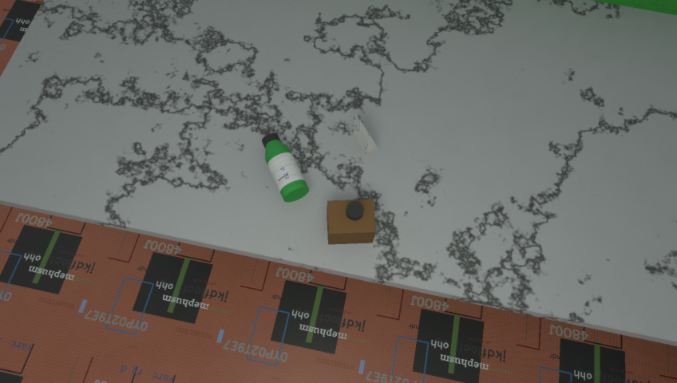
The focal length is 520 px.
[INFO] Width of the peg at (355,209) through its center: 2.7 centimetres
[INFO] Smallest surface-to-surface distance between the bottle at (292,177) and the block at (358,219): 4.4 centimetres
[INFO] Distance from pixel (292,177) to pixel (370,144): 14.6 centimetres
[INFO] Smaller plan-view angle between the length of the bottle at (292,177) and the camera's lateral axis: 65 degrees
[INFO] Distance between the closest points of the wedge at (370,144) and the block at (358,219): 10.8 centimetres
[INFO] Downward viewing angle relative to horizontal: 67 degrees
